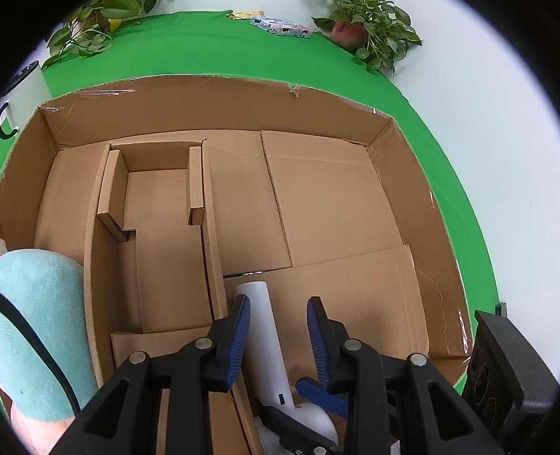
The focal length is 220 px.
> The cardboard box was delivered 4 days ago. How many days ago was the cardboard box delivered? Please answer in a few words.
4 days ago
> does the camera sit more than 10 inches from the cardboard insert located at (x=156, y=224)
no
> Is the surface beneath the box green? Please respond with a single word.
Yes
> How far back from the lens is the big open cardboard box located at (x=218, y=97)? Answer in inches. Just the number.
7.7
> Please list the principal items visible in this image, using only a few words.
Cardboard box, cardboard insert, white cylindrical object, pale blue and pink item, potted plants, mug, black gripper
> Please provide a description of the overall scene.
An open cardboard box containing a cardboard insert rests on a green surface, viewed from above. A white cylindrical object and a soft pale blue and pink item are inside the box, while black gripper parts extend into the lower portion of the view. Leafy plants and a mug are visible near the upper edges of the image.
